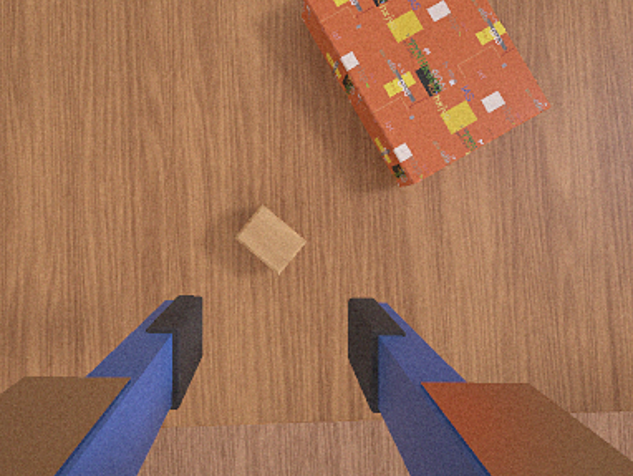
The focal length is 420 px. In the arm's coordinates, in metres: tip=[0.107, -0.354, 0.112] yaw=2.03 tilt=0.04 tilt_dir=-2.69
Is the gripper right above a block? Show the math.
Block: at (270, 239)
Where the gripper would land: (275, 275)
Offset right in the image ≈ -0.003 m
Offset up in the image ≈ 0.024 m
Image right, in the arm's axes = (cos(yaw), sin(yaw)) = (cos(2.03), sin(2.03)) = (-0.443, 0.896)
Image up, in the arm's axes = (-sin(yaw), cos(yaw)) = (-0.896, -0.443)
Move = offset right * image right + offset up * image up = -0.003 * (-0.443, 0.896) + 0.024 * (-0.896, -0.443) = (-0.020, -0.013) m
Goal = tip + move = (0.107, -0.354) + (-0.020, -0.013) = (0.087, -0.367) m
Length of the move = sqrt((-0.020)^2 + (-0.013)^2) = 0.024 m
Lined up (within 0.02 m)? 0.024 >= 0.02, so no
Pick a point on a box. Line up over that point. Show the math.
Box: at (421, 55)
Where the gripper would land: (275, 275)
Offset right in the image ≈ 0.081 m
Offset up in the image ≈ 0.127 m
Image right, in the arm's axes = (cos(yaw), sin(yaw)) = (cos(2.03), sin(2.03)) = (-0.443, 0.896)
Image up, in the arm's axes = (-sin(yaw), cos(yaw)) = (-0.896, -0.443)
Move = offset right * image right + offset up * image up = 0.081 * (-0.443, 0.896) + 0.127 * (-0.896, -0.443) = (-0.150, 0.016) m
Goal = tip + move = (0.107, -0.354) + (-0.150, 0.016) = (-0.043, -0.338) m
Length of the move = sqrt((-0.150)^2 + 0.016^2) = 0.151 m
Lined up before the move (within 0.02 m)? 0.151 >= 0.02, so no
